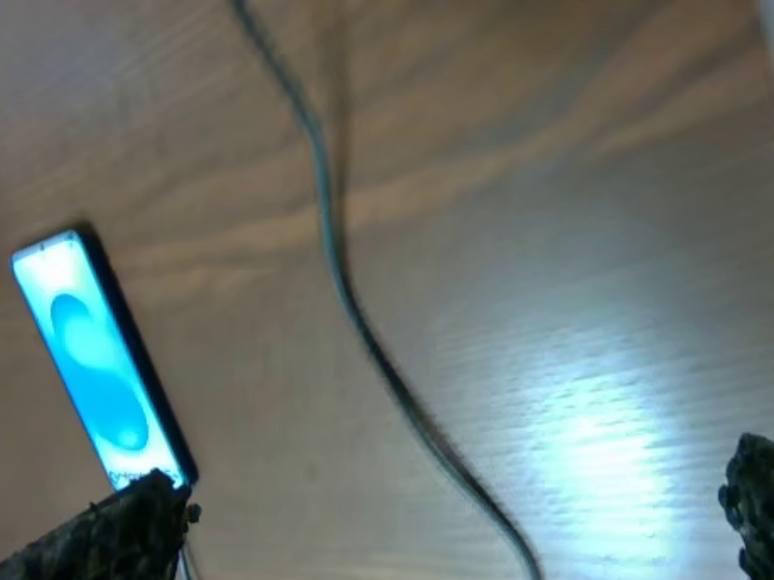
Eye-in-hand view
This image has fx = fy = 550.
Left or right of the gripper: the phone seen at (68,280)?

With the gripper as reference, the phone seen at (68,280) sits to the left.

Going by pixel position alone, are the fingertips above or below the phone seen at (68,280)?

In the picture, the fingertips are below the phone seen at (68,280).

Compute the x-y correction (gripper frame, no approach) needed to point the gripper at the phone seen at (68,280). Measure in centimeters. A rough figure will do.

To line the gripper up with the phone seen at (68,280) in its own frame, it should move 20 cm left and 4 cm down.

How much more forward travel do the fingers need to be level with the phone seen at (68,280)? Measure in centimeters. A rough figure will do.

The axial distance from the jaws to the phone seen at (68,280) is 20 cm.

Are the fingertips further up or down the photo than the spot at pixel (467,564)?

The fingertips are further up in the photo.

